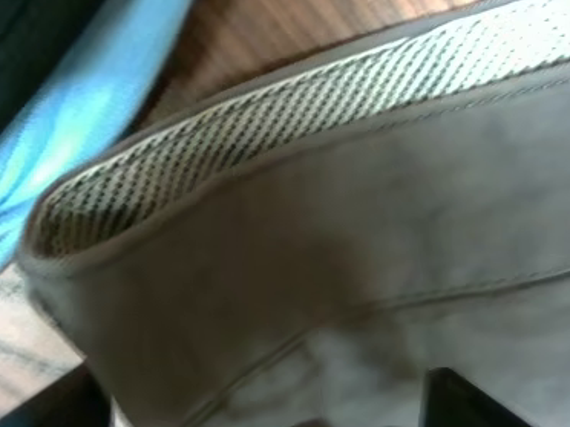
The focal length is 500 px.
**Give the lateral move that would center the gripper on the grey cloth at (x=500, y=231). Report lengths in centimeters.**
right by 5.0 centimetres

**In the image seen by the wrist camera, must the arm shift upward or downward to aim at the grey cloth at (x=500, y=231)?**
up

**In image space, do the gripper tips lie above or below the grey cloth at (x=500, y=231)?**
below

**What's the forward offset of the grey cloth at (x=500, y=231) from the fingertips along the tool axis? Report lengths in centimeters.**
about 2.4 centimetres

